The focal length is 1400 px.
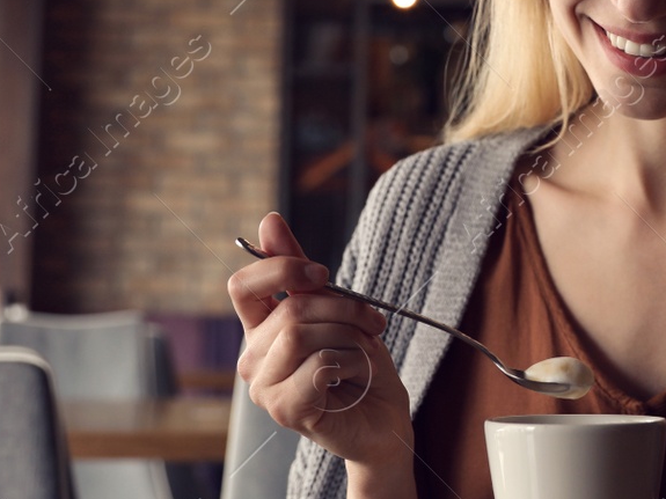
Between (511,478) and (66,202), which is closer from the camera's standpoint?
(511,478)

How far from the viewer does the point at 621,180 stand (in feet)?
3.90

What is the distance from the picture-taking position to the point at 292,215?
698 cm

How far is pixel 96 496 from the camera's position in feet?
10.4

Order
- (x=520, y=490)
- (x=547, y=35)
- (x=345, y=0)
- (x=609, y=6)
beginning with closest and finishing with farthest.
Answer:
(x=520, y=490) → (x=609, y=6) → (x=547, y=35) → (x=345, y=0)

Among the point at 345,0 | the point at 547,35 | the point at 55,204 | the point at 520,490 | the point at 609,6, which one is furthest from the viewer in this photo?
the point at 345,0

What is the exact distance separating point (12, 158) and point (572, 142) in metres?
4.68

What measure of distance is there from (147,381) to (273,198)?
272cm

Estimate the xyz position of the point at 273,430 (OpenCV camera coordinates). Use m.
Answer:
(-0.06, 0.19, 1.54)

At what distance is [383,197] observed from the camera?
4.11 feet

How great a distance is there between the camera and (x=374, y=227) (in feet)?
4.05

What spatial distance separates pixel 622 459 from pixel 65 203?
213 inches

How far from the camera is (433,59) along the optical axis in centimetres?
732

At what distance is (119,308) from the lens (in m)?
5.93

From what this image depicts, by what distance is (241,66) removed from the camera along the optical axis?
19.5 ft

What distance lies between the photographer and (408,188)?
1.24m

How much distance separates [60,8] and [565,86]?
498cm

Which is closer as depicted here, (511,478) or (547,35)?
(511,478)

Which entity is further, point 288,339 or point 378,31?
point 378,31

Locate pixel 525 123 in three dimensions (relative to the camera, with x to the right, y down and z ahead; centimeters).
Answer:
(18, -12, 129)

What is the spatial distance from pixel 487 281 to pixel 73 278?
4.92m

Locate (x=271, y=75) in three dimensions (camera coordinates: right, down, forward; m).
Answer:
(-0.25, -0.73, 5.92)

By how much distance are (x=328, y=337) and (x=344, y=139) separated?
649 centimetres
